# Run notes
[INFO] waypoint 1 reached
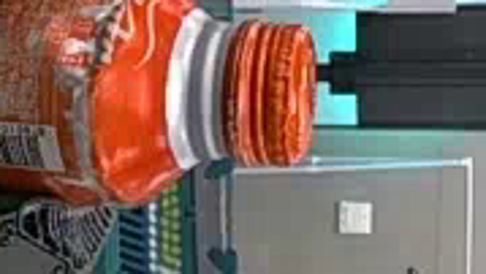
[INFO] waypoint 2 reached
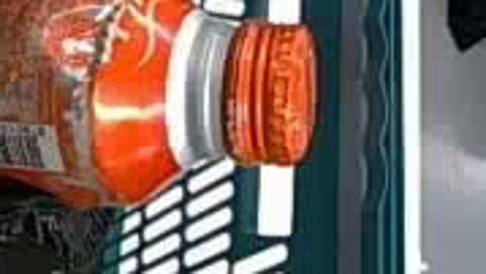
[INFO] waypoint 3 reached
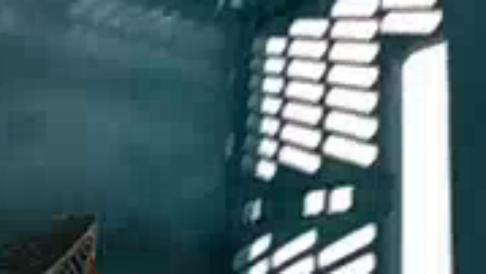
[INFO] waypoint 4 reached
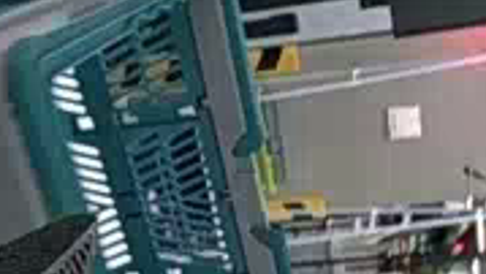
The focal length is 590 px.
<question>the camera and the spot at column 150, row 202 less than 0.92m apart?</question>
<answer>yes</answer>
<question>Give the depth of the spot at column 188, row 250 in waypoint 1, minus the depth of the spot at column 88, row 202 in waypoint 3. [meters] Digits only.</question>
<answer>0.27</answer>
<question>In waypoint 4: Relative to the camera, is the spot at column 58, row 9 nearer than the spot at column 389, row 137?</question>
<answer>yes</answer>
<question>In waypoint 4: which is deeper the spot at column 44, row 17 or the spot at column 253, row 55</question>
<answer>spot at column 253, row 55</answer>
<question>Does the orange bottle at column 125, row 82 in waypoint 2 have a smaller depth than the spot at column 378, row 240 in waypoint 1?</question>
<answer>yes</answer>
